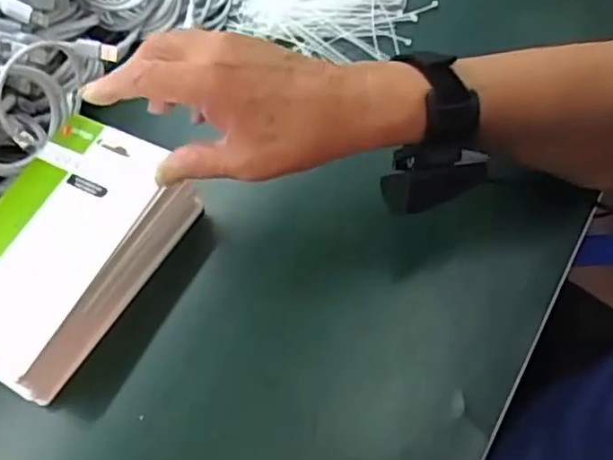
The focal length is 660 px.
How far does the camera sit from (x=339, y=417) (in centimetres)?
42.8

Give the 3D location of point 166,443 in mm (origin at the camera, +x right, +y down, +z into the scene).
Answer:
(-90, 138, 427)

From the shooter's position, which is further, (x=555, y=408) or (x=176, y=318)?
(x=176, y=318)

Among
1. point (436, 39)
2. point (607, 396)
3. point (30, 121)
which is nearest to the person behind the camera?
point (607, 396)

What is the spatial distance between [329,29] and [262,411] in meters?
0.332

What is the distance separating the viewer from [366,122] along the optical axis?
0.389m

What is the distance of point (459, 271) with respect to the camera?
0.482 m

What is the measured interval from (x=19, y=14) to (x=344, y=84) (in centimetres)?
26.4

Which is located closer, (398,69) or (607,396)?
(607,396)

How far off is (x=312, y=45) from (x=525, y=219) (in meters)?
0.237

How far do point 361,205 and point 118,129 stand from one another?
0.190 metres

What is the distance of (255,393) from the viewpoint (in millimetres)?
440

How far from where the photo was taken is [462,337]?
44.8 cm

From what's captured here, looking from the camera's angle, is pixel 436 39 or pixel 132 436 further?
pixel 436 39

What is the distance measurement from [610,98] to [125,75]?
0.985 ft

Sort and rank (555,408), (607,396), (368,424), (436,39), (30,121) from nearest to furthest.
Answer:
(607,396), (555,408), (368,424), (30,121), (436,39)

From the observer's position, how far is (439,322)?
0.456m

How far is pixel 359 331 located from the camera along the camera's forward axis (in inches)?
18.01

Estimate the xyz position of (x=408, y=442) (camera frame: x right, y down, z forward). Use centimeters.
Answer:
(6.5, 13.5, 41.4)

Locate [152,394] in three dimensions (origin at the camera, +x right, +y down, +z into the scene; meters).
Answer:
(-0.103, 0.110, 0.442)

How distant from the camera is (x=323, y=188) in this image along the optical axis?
50.9 centimetres

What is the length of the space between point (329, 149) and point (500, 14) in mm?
273

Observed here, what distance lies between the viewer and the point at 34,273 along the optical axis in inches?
18.02
